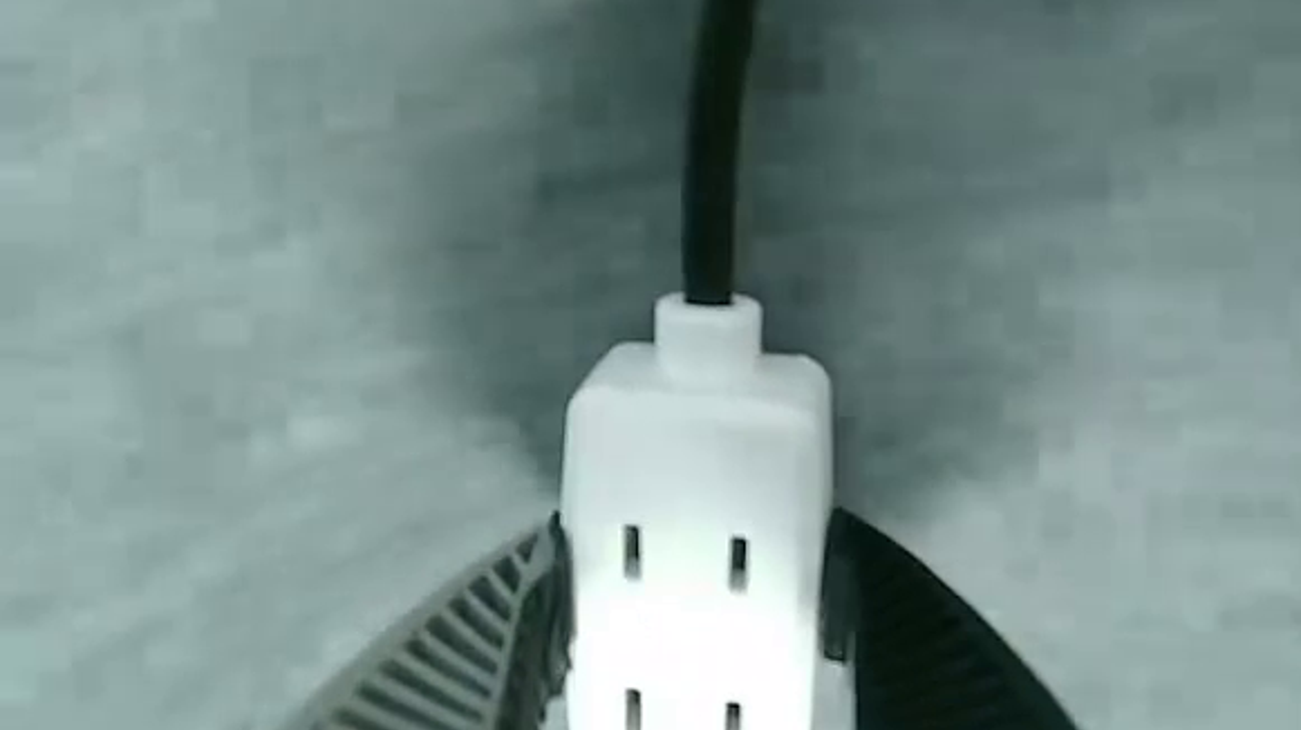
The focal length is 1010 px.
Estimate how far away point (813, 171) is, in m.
0.13
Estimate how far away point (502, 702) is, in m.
0.10
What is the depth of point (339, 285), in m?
0.14
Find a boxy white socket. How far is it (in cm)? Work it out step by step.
Location: (693, 448)
Edge pixels: (563, 527), (824, 543)
Apparent size = sqrt((824 - 563)^2 + (543 - 527)^2) = 261 px
True size: about 3.1 cm
Distance = focal length * true size / apparent size = 1010 * 3.1 / 261 = 12.0 cm
